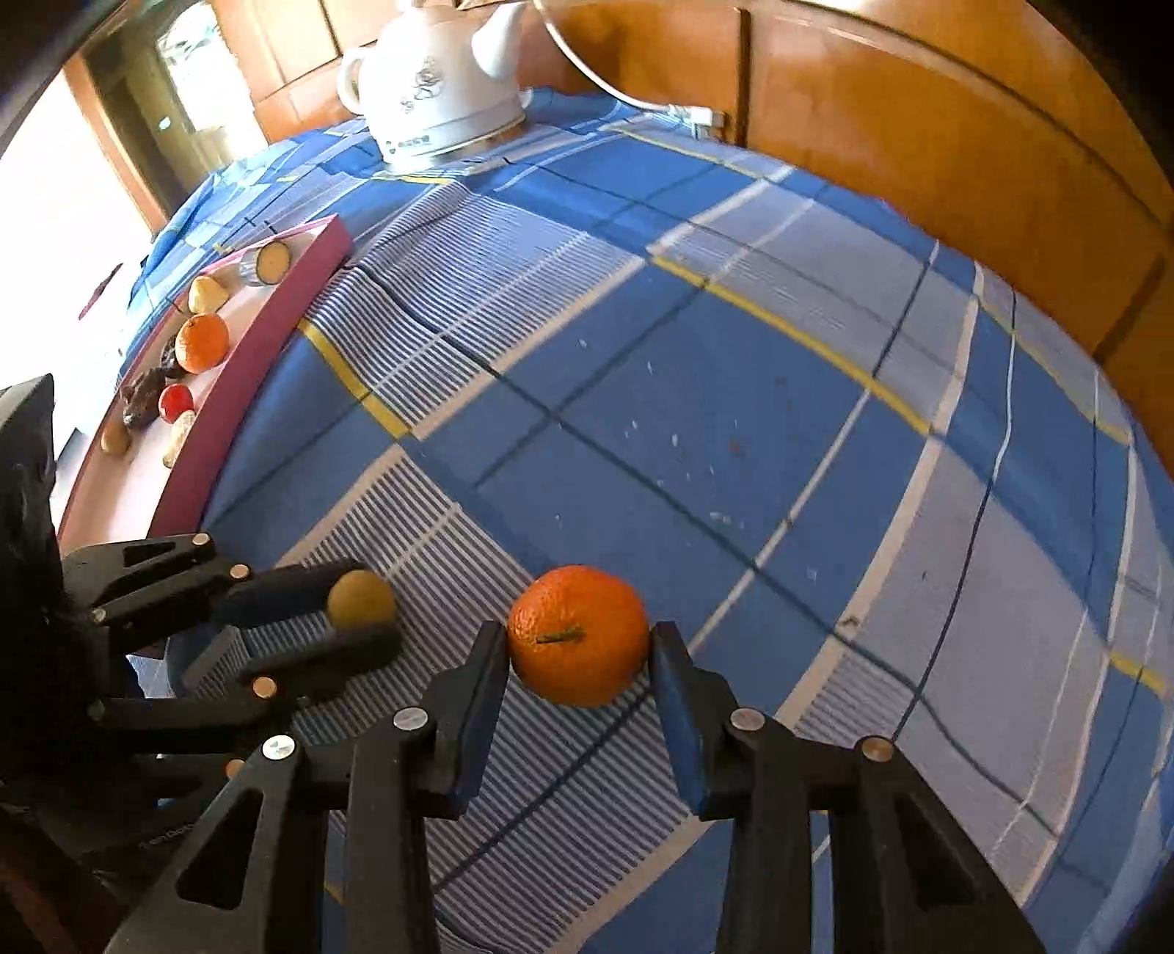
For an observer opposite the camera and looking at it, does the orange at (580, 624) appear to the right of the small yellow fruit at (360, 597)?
no
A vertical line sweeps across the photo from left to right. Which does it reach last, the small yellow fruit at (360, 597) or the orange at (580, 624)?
the orange
